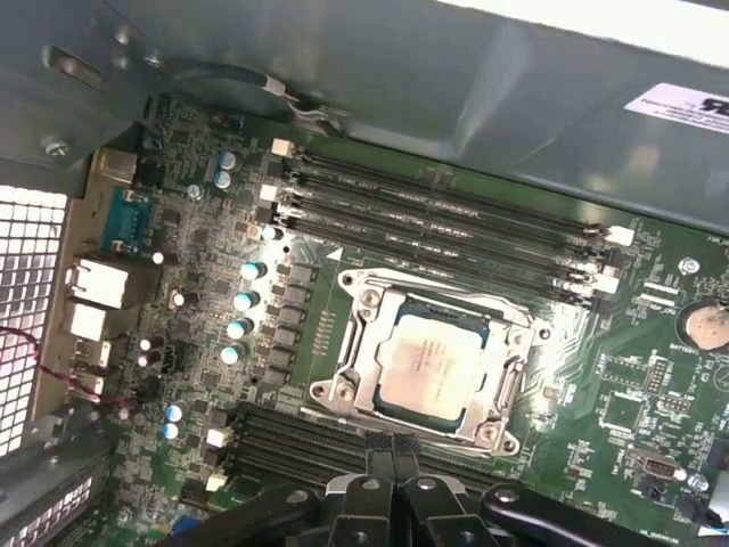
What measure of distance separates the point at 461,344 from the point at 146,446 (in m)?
0.170

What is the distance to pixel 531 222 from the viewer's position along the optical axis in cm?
20.5

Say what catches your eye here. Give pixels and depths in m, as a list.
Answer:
- cpu [432,360]: 0.208 m
- motherboard [592,450]: 0.213 m

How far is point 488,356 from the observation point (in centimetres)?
20.7

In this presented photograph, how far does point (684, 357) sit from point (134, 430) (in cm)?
27.1

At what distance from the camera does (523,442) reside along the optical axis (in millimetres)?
216

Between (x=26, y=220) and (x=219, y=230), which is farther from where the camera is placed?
(x=219, y=230)

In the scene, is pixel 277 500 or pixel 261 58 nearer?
pixel 277 500

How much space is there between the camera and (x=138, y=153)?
213 millimetres

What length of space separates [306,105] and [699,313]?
0.195m

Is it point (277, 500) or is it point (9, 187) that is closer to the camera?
point (277, 500)

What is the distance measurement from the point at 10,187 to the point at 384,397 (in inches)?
6.69

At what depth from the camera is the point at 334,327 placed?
21.9 centimetres

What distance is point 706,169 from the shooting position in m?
0.130

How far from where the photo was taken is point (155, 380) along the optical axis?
0.227m

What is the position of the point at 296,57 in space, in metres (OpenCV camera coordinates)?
(-0.021, -0.068, 0.138)

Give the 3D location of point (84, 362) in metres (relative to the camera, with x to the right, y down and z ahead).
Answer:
(-0.134, 0.040, 0.214)

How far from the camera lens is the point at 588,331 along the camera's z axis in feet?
0.686
